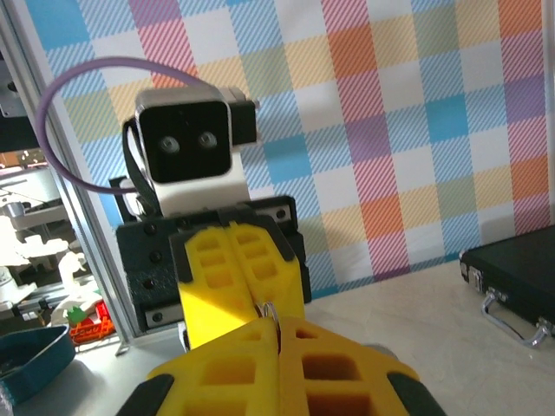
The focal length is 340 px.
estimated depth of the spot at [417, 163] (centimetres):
73.3
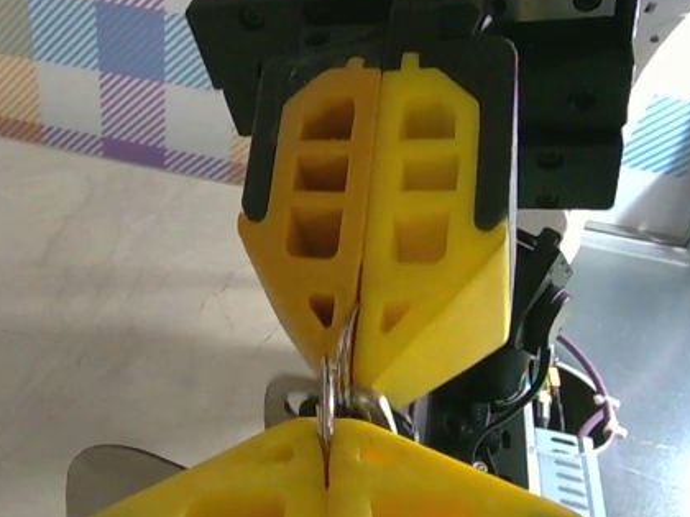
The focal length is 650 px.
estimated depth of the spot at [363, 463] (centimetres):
7.9
